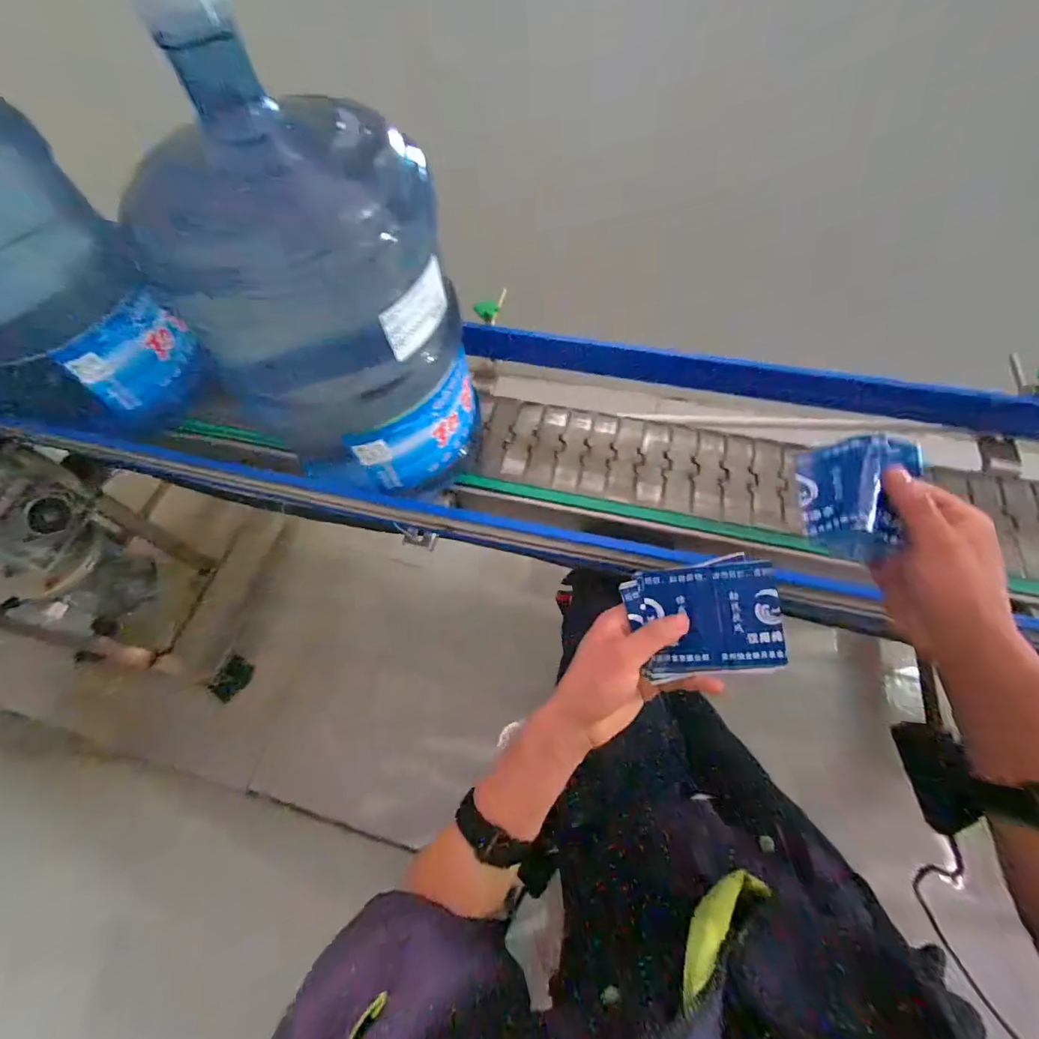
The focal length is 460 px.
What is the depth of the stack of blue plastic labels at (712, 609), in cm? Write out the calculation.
Opposite edges: (629, 624), (779, 599)
True size ≈ 11.8 cm
Apparent size = sqrt((779 - 629)^2 + (624 - 599)^2) = 152 px
Distance = focal length * true size / apparent size = 460 * 11.8 / 152 = 35.7 cm
